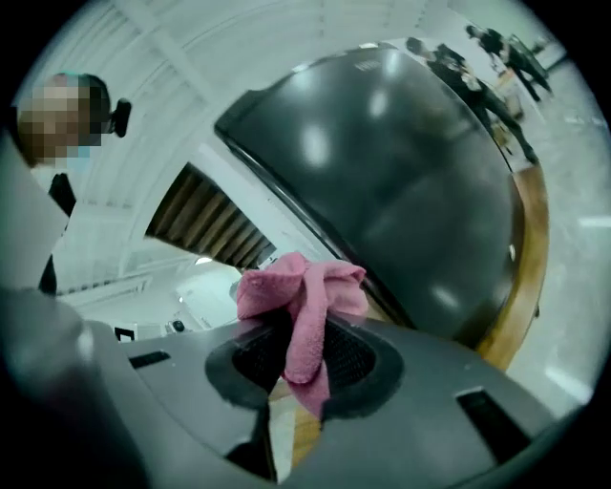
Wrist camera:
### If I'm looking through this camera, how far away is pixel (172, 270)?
2.56 m

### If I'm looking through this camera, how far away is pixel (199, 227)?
2.01 m

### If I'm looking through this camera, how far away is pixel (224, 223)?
2.27 m

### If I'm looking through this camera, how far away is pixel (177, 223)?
1.79 m

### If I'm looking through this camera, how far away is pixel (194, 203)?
1.81 m

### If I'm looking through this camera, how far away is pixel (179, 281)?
2.80 m

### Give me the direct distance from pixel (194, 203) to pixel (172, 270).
1.96 m

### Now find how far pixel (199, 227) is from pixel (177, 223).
0.35 m

